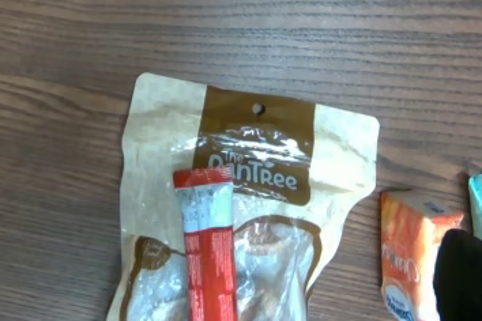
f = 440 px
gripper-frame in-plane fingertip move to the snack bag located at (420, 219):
Right: 121mm, then down: 92mm.
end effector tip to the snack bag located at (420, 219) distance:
190mm.
